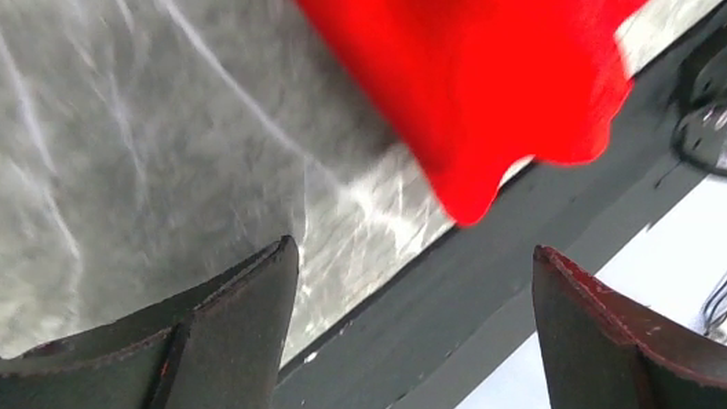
Would you need to slide right to line up with the dark rail located at 449,325? Answer yes or no. -> Yes
how far do the fingers have to go forward to get to the dark rail located at 449,325
(Unit: centimetres) -> Approx. 2.1 centimetres
